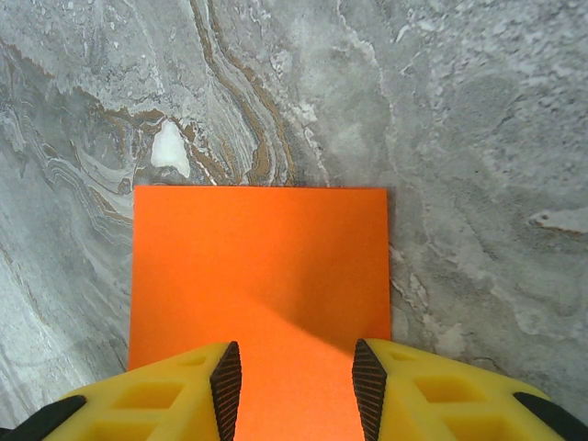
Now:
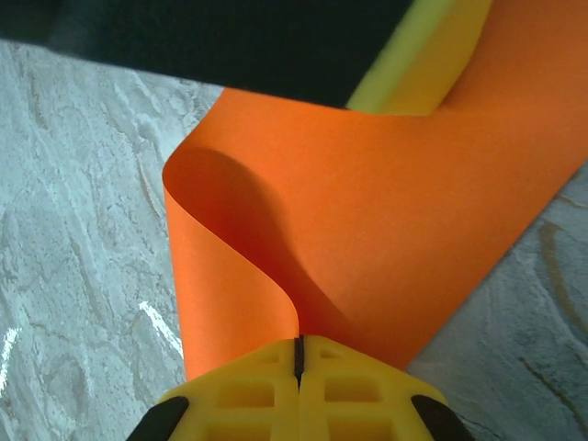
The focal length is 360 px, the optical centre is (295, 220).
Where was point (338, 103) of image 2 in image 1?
moved
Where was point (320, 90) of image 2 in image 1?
moved
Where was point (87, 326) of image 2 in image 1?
out of view
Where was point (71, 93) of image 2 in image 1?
[56, 298]
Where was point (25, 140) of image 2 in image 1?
[38, 334]
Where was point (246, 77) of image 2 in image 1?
moved
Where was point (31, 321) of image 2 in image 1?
out of view
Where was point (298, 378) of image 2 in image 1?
on the gripper
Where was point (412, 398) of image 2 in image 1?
on the gripper
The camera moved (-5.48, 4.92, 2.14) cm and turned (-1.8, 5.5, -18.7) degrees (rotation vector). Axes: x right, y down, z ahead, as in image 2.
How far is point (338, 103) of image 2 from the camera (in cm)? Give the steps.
In image 1: it moved, so can't triangulate
Depth by eye ≈ 4.9 cm
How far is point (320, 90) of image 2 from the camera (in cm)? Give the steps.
In image 1: it moved, so can't triangulate
Depth by eye ≈ 4.8 cm
